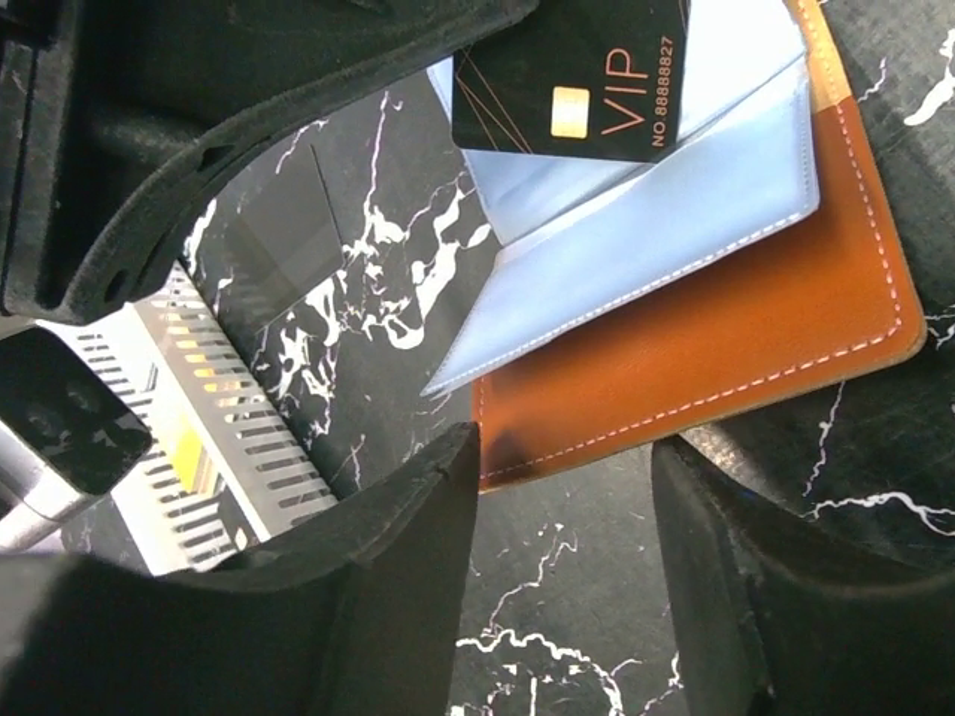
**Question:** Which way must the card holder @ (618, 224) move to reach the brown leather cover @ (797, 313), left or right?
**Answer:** right

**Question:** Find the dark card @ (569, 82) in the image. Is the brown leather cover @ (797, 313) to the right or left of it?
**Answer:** right

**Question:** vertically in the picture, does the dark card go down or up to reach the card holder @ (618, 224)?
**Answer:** down

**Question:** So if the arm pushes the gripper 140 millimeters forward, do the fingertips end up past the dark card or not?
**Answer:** Yes.

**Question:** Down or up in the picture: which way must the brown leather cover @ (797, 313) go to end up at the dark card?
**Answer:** up

